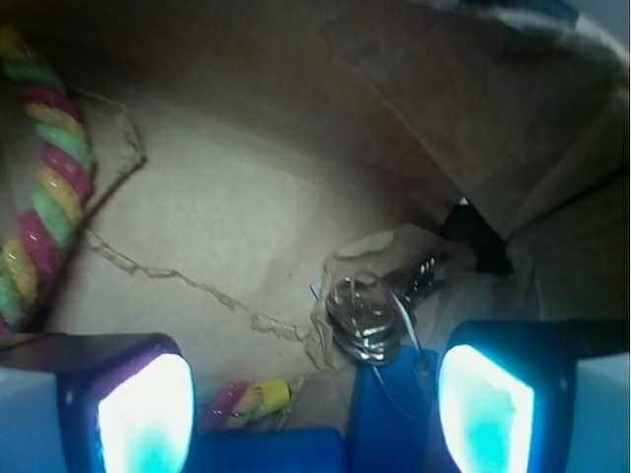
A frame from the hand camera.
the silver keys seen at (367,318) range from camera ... 12.9cm
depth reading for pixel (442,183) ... 15.0cm
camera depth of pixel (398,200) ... 15.5cm
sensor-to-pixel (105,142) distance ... 13.3cm
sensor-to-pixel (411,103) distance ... 10.4cm
